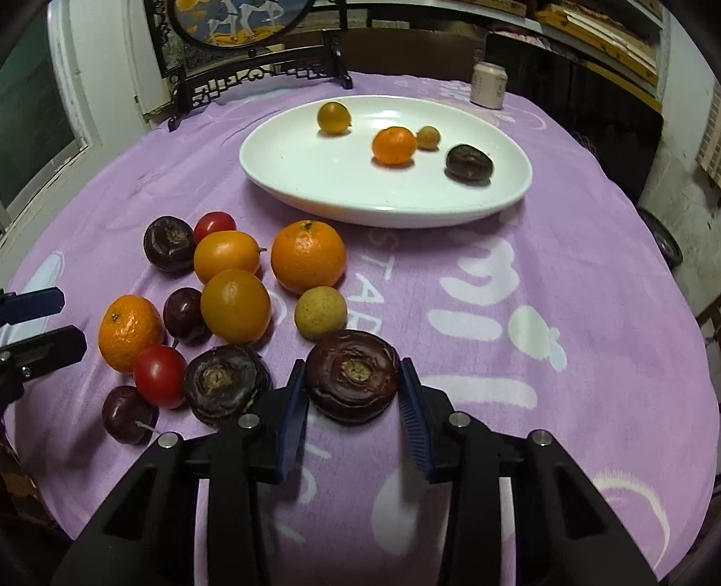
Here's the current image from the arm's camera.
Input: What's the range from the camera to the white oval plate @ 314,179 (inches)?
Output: About 8.5 inches.
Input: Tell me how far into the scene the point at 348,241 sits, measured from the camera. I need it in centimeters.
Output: About 17.9 centimeters.
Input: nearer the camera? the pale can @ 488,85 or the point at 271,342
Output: The point at 271,342.
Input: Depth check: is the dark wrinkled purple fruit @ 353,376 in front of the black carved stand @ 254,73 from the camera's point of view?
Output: Yep.
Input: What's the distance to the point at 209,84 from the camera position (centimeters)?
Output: About 41.9 centimeters.
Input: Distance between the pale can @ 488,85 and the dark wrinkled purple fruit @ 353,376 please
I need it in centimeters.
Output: About 53.1 centimeters.
